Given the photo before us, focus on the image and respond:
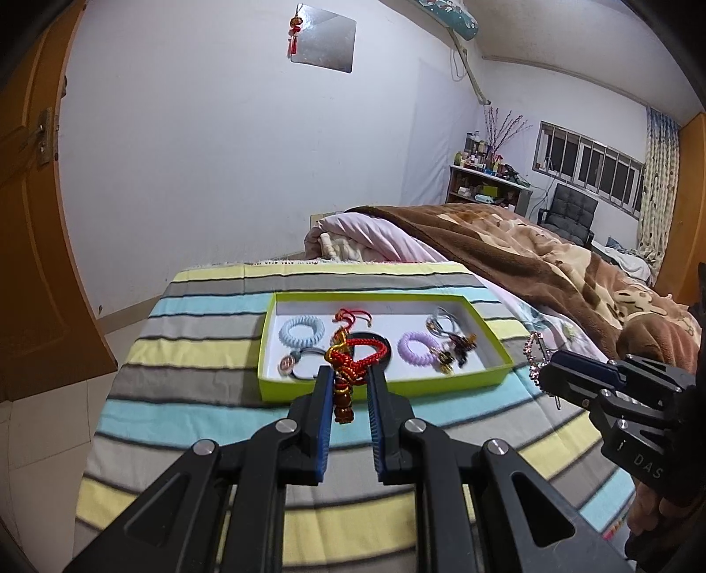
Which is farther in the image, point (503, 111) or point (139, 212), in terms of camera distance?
point (503, 111)

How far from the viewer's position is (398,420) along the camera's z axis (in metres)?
0.08

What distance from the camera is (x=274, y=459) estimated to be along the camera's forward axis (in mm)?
65

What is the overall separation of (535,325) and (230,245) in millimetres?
1289

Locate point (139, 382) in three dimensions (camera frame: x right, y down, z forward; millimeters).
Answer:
(-230, 88, 224)

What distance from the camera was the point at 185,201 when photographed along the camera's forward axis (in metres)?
0.98

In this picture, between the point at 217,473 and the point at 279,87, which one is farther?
the point at 279,87

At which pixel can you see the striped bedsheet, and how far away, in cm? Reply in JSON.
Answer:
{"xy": [199, 348], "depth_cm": 28.5}

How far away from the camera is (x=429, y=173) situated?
6.505 feet

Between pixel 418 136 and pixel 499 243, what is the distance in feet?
4.46

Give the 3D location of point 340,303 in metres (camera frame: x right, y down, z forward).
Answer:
(-0.010, 0.001, 0.364)

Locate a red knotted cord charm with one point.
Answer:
[353, 362]

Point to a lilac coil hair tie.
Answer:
[417,348]

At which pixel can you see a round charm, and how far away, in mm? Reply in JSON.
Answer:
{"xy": [285, 364], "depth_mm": 275}

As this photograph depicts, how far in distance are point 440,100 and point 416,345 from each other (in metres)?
2.21

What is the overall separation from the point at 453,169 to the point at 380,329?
7.787ft

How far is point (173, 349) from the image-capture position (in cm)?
27.7

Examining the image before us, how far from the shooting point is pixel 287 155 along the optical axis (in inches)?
46.90

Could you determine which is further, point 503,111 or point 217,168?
point 503,111

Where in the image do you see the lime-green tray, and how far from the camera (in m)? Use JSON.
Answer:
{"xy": [434, 384], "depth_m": 0.252}

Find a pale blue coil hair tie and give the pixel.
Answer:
[301, 332]

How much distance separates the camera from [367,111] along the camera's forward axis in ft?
4.36

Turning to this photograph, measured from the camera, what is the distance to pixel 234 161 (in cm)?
103.9
